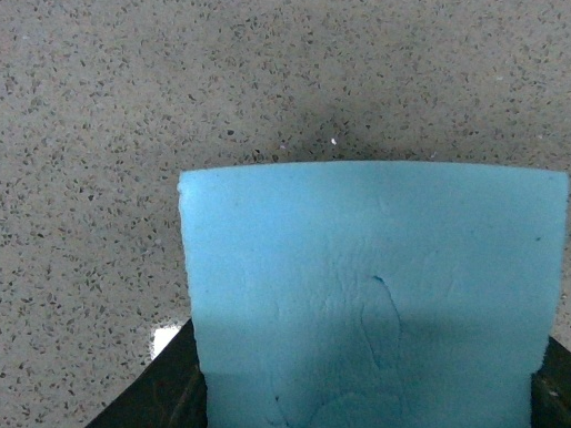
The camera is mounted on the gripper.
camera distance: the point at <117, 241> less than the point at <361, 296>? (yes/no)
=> No
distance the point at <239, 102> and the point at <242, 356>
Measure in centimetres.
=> 15.8cm
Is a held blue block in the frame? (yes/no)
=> Yes
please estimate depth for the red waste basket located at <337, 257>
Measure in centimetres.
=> No red waste basket in view
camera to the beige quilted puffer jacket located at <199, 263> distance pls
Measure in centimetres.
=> No beige quilted puffer jacket visible
